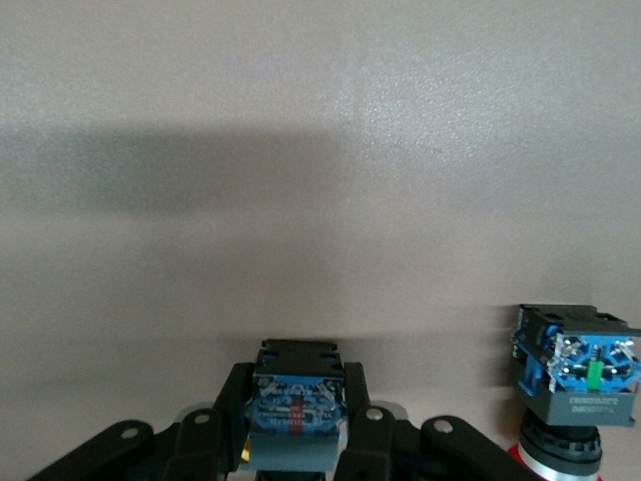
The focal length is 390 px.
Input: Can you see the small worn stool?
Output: Nope
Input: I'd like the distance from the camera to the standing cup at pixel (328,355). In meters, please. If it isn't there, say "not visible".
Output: not visible
Input: What distance separates the surface at (546,24) from the camera? In meters, please.
Output: 0.136m
Input: Where in the image do you see a button, and how far from the camera (in meters)? If it isn't there, say "not visible".
Output: (297,412), 0.138m
Input: Checking: how far is the surface at (25,31) from my camera right now? In meters, please.
Output: 0.132m
